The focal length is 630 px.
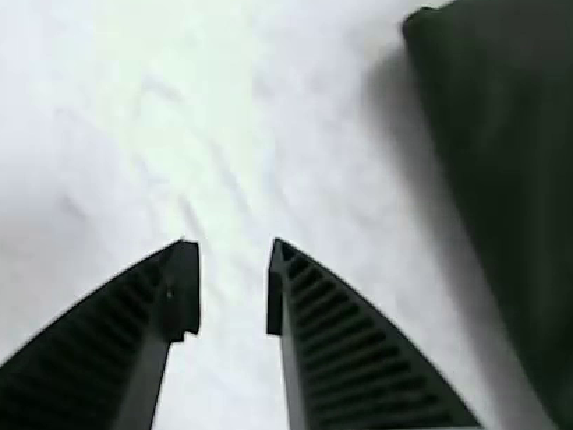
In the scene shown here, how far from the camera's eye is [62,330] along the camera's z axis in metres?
0.101

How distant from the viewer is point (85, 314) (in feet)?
0.345

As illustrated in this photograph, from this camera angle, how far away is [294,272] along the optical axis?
0.126 meters

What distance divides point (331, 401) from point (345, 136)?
0.410ft

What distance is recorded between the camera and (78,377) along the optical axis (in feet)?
0.300

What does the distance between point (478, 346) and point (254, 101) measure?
0.334ft

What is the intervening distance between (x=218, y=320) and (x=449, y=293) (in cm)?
7.2

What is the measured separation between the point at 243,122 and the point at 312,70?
0.028 metres

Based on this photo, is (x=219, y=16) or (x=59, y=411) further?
(x=219, y=16)

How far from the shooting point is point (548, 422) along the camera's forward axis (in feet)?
0.672

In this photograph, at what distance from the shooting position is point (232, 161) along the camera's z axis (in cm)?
20.2

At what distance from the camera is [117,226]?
200 millimetres

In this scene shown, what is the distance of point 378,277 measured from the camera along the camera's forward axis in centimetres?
20.3

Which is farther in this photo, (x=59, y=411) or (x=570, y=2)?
(x=570, y=2)

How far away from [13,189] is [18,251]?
0.067 feet

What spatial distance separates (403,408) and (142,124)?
0.138 meters

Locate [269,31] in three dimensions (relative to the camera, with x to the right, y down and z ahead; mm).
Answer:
(-5, -60, 204)

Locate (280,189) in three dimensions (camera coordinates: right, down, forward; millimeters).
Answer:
(-2, -8, 202)

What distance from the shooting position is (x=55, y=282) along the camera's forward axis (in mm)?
198

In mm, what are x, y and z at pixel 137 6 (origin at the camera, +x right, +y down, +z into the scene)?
(-49, -69, 201)

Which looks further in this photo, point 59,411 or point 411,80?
point 411,80
